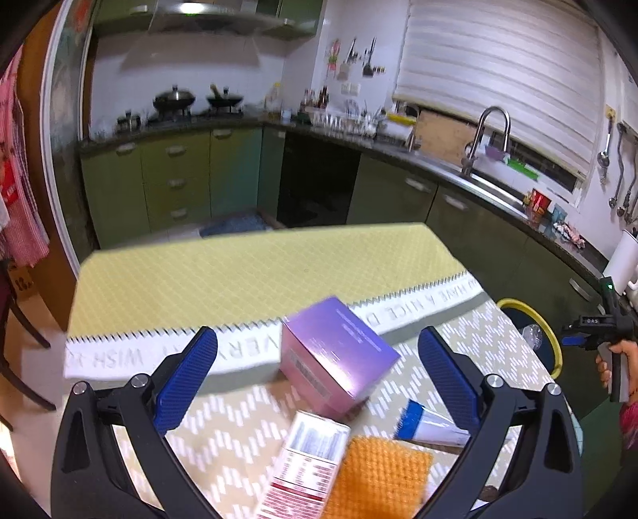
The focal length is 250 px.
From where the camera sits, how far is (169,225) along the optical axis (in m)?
1.450

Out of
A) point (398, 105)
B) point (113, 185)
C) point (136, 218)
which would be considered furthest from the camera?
point (398, 105)

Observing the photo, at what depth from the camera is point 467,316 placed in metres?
0.314

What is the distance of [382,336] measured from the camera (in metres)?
0.268

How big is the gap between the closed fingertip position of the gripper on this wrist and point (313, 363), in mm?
43

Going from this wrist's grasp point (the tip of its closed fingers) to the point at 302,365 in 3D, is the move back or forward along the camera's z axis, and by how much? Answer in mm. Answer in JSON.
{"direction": "forward", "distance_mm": 41}

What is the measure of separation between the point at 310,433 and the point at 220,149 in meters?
1.650

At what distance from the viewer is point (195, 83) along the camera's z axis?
136.8cm

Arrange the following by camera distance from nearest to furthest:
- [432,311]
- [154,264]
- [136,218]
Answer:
1. [154,264]
2. [432,311]
3. [136,218]

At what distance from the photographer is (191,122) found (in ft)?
3.958

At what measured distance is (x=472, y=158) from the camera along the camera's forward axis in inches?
39.17

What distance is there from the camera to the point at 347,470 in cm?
12.9

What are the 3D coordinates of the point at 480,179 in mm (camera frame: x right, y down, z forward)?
(886, -446, 1058)

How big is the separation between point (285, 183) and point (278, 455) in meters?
1.537

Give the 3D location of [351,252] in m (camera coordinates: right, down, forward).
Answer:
(0.053, -0.015, 0.375)

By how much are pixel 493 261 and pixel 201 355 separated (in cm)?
96.5

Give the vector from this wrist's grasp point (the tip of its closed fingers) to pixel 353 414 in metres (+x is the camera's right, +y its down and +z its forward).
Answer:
(0.033, 0.102, 0.057)

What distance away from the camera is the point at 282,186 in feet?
5.140

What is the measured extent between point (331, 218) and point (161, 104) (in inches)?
53.60

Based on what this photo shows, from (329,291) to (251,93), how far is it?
2.175m

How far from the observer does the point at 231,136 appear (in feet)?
4.587

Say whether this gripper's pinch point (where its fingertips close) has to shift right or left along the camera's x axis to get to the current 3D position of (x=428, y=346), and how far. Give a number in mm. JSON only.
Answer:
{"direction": "right", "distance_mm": 50}

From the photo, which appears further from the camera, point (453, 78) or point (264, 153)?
point (264, 153)

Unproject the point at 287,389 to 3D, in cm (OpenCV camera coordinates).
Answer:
(-2.7, 11.6, 20.0)

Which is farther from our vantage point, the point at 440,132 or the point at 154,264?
the point at 440,132

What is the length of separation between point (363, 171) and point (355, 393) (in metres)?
1.083
